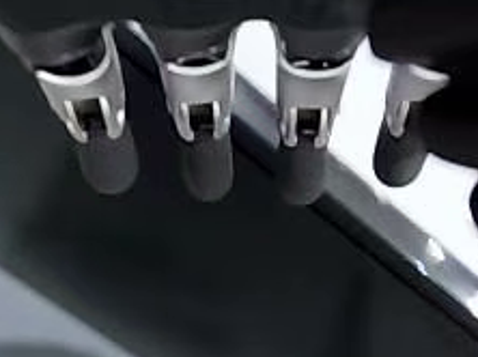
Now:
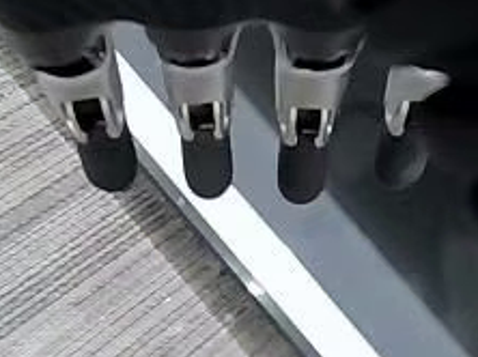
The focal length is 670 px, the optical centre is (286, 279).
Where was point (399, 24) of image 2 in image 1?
on the gripper
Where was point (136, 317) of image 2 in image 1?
out of view
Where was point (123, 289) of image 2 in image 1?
out of view
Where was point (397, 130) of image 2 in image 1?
on the gripper
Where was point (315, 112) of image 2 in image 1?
on the gripper
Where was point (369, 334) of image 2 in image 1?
out of view
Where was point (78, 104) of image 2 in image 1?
on the gripper
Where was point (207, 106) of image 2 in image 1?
on the gripper
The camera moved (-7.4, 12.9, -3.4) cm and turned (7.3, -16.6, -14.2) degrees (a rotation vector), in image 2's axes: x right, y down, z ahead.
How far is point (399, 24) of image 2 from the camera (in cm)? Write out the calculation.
Same point in image 1: it moves with the camera, so can't triangulate
Estimated depth ≈ 6.1 cm
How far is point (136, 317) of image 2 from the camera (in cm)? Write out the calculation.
Same point in image 1: out of view, so can't triangulate
Estimated depth ≈ 64.0 cm
